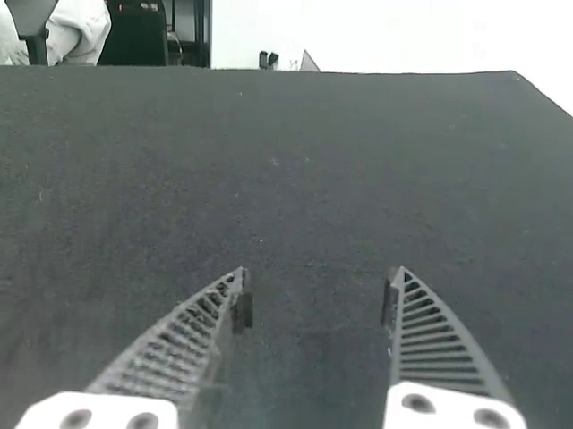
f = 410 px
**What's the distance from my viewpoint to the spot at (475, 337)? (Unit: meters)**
Around 0.212 meters

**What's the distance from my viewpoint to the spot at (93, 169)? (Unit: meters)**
Around 0.270 meters

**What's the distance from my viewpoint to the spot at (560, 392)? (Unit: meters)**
Around 0.196 meters

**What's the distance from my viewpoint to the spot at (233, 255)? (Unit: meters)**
Around 0.233 meters

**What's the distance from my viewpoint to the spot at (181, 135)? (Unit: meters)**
Around 0.302 meters

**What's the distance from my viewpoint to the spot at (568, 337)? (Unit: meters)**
Around 0.216 meters

